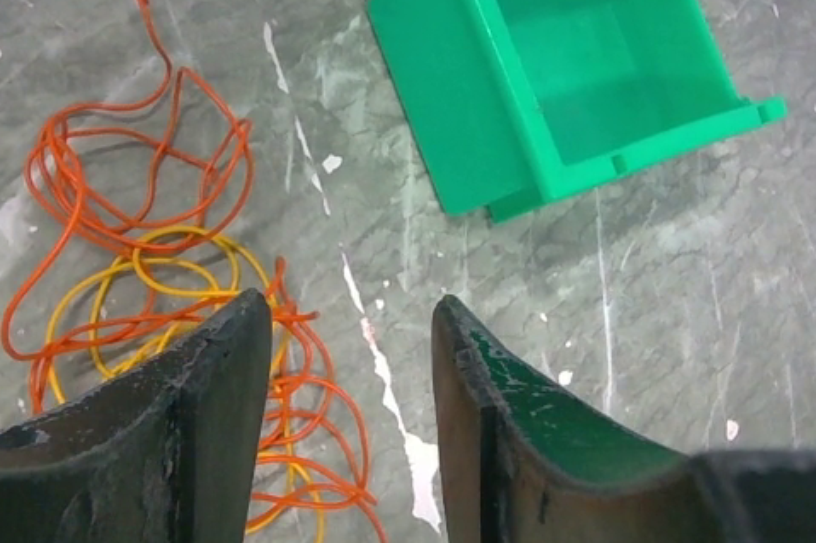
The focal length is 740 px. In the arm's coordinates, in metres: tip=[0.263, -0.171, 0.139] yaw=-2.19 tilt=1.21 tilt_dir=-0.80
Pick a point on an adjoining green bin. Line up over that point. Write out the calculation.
Adjoining green bin: at (549, 50)
Where the gripper would land: (204, 354)
Error right in the picture ≈ 0.157 m
Error up in the picture ≈ 0.156 m
Picture right, in the arm's axes = (cos(yaw), sin(yaw)) = (cos(-2.19), sin(-2.19)) = (-0.580, -0.814)
Picture up, in the arm's axes = (-sin(yaw), cos(yaw)) = (0.814, -0.580)
Move = error right × picture right + error up × picture up = 0.157 × (-0.580, -0.814) + 0.156 × (0.814, -0.580) = (0.036, -0.218) m
New position = tip + move = (0.263, -0.171) + (0.036, -0.218) = (0.299, -0.389) m
Length of the move = √(0.036² + (-0.218)²) = 0.221 m
Already lined up (within 0.02 m)? 0.221 ≥ 0.02, so no
